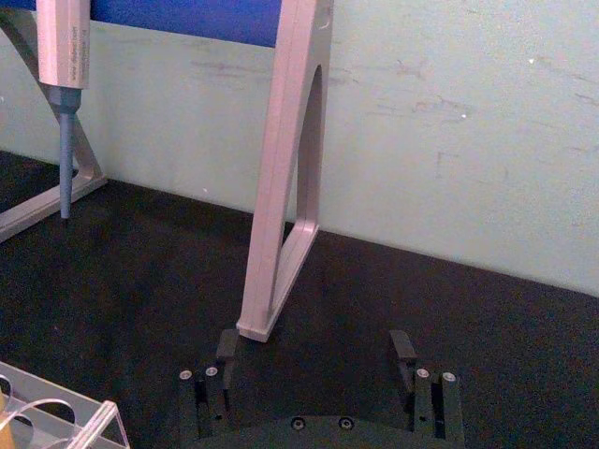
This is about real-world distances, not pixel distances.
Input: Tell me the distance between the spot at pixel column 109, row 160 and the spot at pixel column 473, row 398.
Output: ~0.472 m
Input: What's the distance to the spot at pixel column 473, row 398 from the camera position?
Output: Maybe 0.266 m.
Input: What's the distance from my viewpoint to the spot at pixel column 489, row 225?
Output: Looks like 0.380 m.
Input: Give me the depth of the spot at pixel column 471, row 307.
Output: Roughly 0.345 m from the viewpoint.
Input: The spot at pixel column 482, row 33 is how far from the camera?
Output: Its depth is about 0.300 m.
